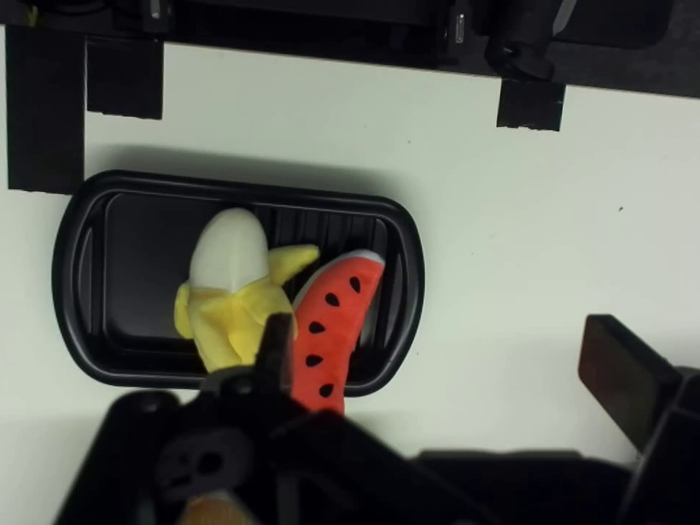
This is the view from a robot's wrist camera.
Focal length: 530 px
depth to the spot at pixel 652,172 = 16.7 inches
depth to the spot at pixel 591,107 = 15.9 inches
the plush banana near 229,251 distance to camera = 13.7 inches
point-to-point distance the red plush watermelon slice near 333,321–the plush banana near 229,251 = 3.3 inches
